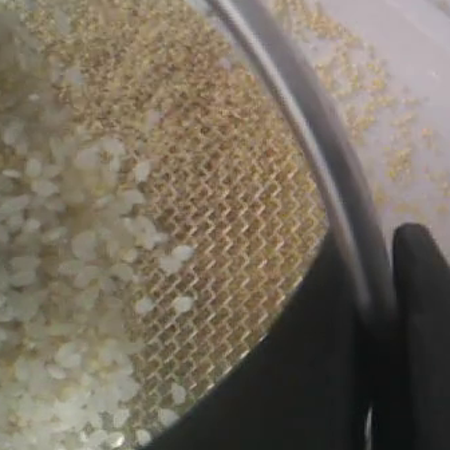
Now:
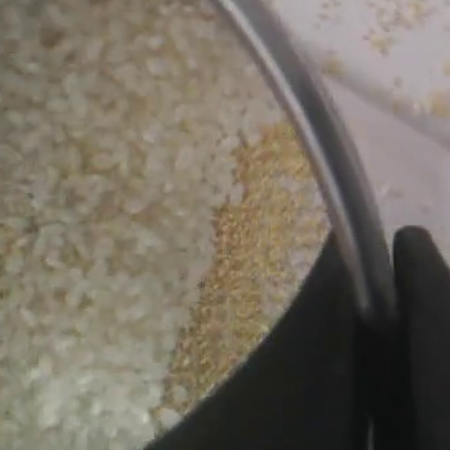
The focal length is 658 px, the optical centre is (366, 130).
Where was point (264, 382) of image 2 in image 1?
on the gripper
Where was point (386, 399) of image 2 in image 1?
on the gripper
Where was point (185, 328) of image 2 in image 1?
hidden
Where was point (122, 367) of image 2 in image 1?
hidden
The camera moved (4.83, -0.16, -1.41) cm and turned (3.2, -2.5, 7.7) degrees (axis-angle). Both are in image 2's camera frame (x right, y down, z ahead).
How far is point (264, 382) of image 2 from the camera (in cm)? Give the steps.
In image 1: it moves with the camera, so can't triangulate
Estimated depth ≈ 7.7 cm
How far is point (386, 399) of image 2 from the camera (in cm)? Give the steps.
In image 1: it moves with the camera, so can't triangulate
Estimated depth ≈ 9.2 cm
